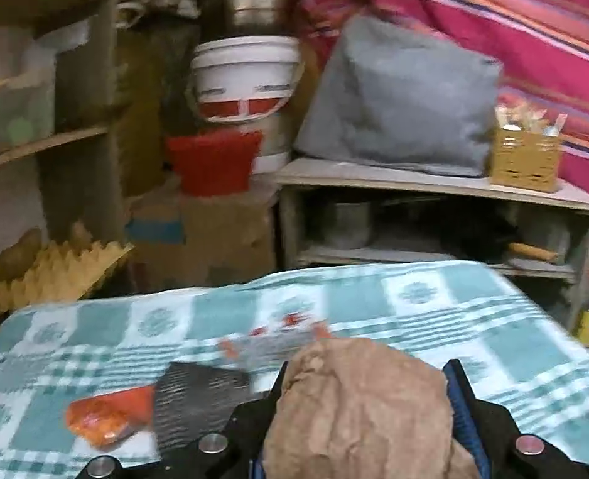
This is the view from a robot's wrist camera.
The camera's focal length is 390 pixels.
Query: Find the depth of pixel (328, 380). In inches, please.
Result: It's about 3.4 inches away.
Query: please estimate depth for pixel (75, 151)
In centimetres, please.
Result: Somewhere near 76.8 centimetres.
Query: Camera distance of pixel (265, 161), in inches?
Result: That's 40.4 inches.
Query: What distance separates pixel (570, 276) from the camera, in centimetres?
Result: Pixel (570, 276) sits about 78.0 centimetres away.
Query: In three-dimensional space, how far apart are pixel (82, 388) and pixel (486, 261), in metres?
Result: I get 0.861 metres.
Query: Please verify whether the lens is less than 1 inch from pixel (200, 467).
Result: Nope.
